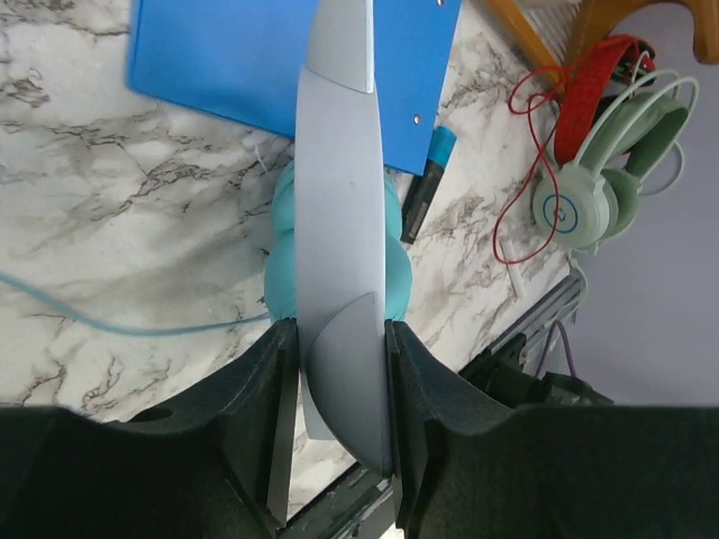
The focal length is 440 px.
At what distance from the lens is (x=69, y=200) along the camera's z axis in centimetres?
20.8

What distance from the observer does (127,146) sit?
22.1 cm

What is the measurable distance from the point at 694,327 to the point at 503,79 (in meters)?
0.523

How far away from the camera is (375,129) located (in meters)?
0.138

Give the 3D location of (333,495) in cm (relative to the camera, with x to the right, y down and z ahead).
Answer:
(-2.9, 21.2, 41.9)

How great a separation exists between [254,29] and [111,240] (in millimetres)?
141

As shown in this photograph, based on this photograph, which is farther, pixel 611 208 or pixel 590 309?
pixel 590 309

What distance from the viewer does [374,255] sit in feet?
0.446

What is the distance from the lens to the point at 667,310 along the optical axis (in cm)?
70.4

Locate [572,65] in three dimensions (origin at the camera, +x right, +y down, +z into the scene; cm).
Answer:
(24.8, -24.8, 51.6)

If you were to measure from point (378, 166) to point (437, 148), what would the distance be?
26.8 centimetres

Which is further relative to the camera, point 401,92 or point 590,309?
point 590,309

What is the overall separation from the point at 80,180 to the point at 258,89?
0.110 meters

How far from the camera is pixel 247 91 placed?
254mm

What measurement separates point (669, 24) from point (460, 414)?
0.733 metres

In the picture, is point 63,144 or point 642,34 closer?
point 63,144

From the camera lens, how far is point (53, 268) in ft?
0.690

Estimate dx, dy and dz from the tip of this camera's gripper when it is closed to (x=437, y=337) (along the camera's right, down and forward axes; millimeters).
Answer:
(89, 51, 342)

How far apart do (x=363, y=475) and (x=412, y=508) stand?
1.308 ft

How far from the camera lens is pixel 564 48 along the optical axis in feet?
1.758

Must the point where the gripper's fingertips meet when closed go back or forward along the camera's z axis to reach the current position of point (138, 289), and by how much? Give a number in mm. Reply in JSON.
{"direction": "forward", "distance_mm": 93}

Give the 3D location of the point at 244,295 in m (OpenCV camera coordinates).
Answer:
(-0.079, 0.014, 0.293)

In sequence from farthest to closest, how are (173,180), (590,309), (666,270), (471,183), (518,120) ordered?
(590,309) → (666,270) → (518,120) → (471,183) → (173,180)

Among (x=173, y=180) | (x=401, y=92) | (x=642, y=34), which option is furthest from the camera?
(x=642, y=34)

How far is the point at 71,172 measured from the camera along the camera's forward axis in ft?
0.675

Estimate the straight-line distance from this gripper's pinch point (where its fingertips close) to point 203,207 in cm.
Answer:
15.1

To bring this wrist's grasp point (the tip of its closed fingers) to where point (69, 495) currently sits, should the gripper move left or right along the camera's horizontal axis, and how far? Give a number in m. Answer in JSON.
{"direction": "left", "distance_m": 0.020}
